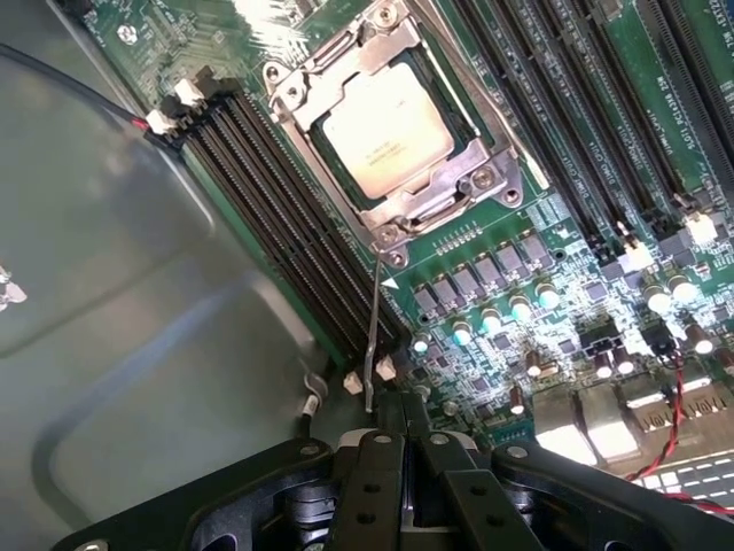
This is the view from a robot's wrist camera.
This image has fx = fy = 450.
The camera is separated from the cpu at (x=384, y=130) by 0.178 m.
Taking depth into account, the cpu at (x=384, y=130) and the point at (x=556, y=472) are 0.134 m apart.
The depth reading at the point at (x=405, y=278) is 0.211 m.
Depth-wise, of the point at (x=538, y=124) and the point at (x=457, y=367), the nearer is the point at (x=538, y=124).
